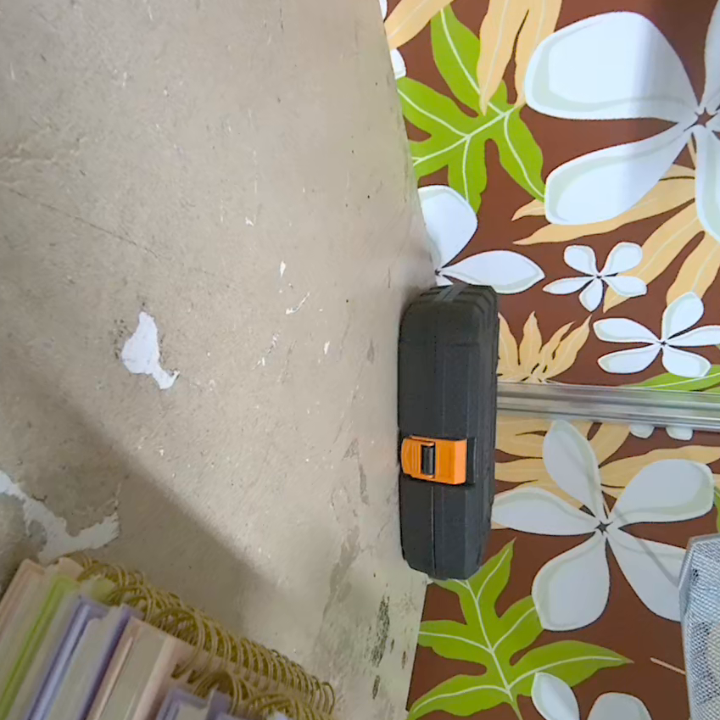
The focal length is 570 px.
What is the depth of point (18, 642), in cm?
14.7
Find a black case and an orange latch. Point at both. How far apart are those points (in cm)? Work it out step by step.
Black case: at (448, 321), depth ~ 46.8 cm
Orange latch: at (431, 460), depth ~ 48.8 cm
Gap across the image ~ 10.8 cm
Depth gap = 48.8 - 46.8 = 2.0 cm
Distance = sqrt(gap across the image**2 + depth gap**2) = sqrt(10.8**2 + 2.0**2) = 11.0 cm
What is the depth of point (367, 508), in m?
0.44
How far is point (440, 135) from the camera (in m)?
0.52
